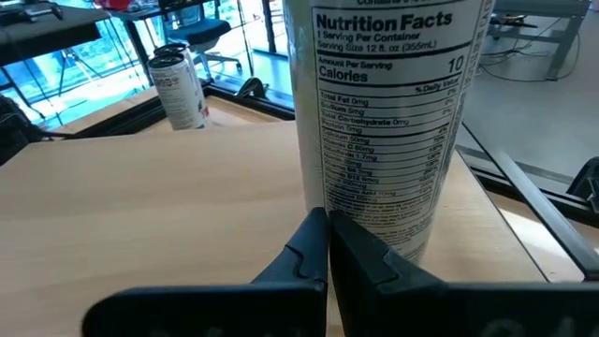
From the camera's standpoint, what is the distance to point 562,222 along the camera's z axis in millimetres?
145

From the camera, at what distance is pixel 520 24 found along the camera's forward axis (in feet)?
9.75

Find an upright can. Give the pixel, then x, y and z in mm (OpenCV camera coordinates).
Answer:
(384, 123), at (22, -12, 84)

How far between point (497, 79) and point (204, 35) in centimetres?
262.2

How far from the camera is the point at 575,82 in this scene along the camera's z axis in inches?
94.89

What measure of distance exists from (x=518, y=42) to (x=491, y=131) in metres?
1.83

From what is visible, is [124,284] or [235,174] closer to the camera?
[124,284]

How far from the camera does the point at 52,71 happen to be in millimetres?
2892

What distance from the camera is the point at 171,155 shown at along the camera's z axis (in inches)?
10.63

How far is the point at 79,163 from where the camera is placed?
27.1cm

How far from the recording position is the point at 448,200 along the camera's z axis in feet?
0.66

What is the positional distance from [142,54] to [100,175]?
2597 millimetres

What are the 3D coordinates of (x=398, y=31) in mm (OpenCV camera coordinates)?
(21, -31, 69)

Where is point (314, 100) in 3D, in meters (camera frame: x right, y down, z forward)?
(0.002, -0.020, 0.091)

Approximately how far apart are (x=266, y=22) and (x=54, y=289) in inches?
138.49

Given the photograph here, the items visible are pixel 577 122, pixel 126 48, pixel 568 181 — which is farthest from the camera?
pixel 126 48

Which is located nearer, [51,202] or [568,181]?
[51,202]

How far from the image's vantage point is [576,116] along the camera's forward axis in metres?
2.06
